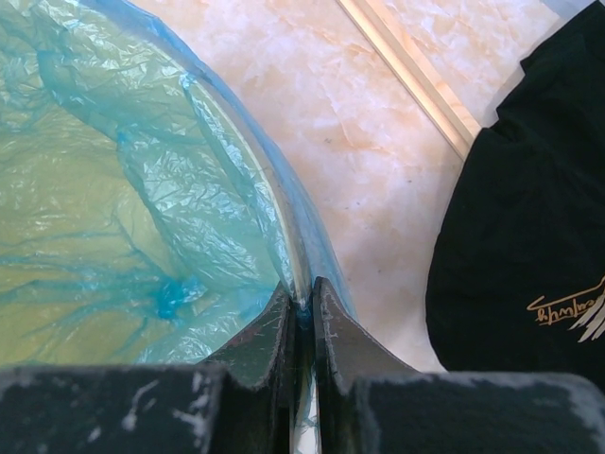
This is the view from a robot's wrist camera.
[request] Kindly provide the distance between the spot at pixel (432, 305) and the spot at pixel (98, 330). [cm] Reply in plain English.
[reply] Best guess: 26.1 centimetres.
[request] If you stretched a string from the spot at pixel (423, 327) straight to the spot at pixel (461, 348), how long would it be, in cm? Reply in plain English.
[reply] Estimated: 4.4 centimetres.
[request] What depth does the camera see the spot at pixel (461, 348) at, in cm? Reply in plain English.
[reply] Around 33.7 centimetres.
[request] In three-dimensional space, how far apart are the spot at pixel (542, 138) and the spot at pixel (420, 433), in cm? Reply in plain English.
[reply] roughly 39.7 centimetres
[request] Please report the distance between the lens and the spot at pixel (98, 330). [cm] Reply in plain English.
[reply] I'd estimate 26.1 centimetres.
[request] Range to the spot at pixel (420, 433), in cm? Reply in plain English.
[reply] It's roughly 3.0 centimetres from the lens.
